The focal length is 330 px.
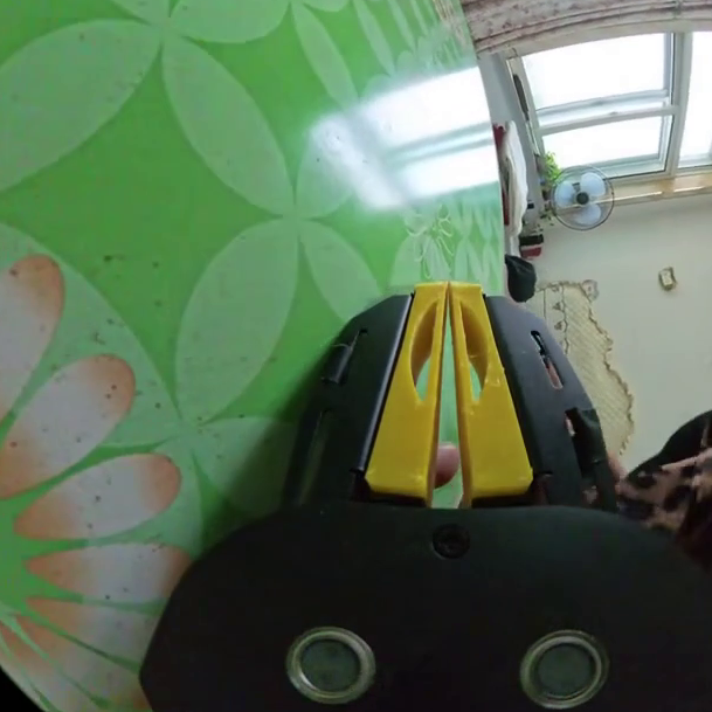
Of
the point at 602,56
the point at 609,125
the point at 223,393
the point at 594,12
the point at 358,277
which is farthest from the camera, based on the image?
the point at 609,125

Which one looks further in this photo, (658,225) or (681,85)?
(658,225)

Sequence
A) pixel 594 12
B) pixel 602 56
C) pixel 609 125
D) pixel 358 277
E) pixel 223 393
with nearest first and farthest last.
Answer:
pixel 223 393 → pixel 358 277 → pixel 594 12 → pixel 602 56 → pixel 609 125

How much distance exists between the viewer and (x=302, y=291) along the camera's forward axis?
0.13 meters

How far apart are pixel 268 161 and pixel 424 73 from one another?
0.846 feet

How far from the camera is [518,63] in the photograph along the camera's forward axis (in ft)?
5.94

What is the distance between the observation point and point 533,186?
288.6 centimetres

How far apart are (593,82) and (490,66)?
1312mm

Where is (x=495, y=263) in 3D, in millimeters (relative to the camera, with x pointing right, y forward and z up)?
(201, 433, 132)

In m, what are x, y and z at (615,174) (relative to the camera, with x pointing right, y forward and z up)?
(3.151, 2.732, 2.162)

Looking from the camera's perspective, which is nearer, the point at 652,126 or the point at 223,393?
the point at 223,393

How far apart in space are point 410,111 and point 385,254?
0.14 metres

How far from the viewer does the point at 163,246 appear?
8.3 centimetres

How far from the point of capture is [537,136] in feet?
8.37

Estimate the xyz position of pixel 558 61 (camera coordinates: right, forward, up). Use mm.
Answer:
(1724, 1757, 2658)

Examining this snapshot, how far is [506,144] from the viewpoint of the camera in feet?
3.84

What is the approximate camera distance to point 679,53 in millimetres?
962

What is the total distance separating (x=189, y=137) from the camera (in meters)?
0.08

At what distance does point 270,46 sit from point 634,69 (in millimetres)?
3790

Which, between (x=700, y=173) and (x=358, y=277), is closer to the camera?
(x=358, y=277)

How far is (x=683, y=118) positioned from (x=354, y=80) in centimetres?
409.8

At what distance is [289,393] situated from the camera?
0.406ft

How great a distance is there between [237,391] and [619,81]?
395.2cm
